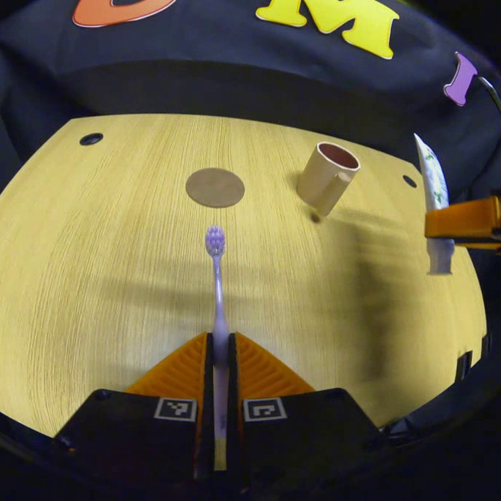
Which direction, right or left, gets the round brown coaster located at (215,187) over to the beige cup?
right
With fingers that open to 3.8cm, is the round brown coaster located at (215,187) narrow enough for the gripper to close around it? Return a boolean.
false
